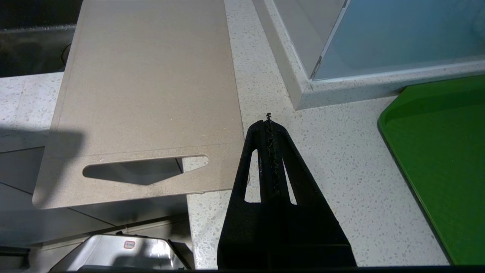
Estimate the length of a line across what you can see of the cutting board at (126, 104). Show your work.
Physical size ≈ 25.1 cm
Opposite edges: (56, 104), (238, 104)
Size in the image = 238 − 56 = 182 px
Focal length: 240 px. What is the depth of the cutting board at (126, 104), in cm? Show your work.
Depth = focal length × physical size ÷ size in the image = 240 × 25.1 ÷ 182 = 33.1 cm
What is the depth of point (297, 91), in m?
0.332
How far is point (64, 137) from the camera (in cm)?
31.1
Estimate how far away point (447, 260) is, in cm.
27.2
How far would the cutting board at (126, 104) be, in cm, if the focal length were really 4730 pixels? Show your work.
Depth = focal length × physical size ÷ size in the image = 4730 × 25.1 ÷ 182 = 652.3 cm
